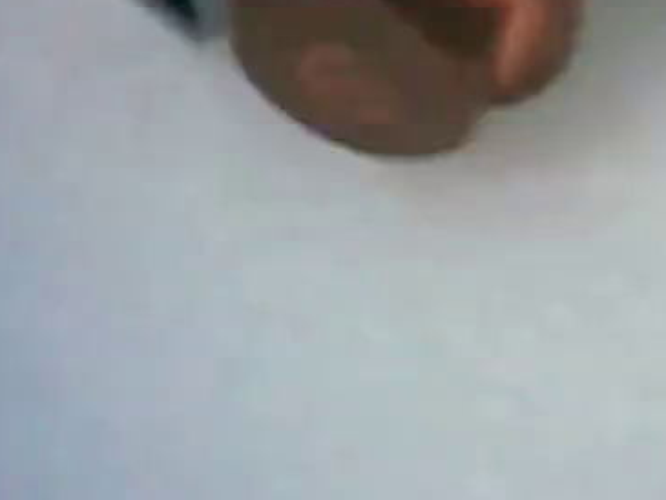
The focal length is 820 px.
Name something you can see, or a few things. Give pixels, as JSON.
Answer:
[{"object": "bolt", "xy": [393, 17]}]

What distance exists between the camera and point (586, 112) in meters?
0.116

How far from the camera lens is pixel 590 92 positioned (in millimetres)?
114

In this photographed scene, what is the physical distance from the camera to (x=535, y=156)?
119 mm

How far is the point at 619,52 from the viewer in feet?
0.366
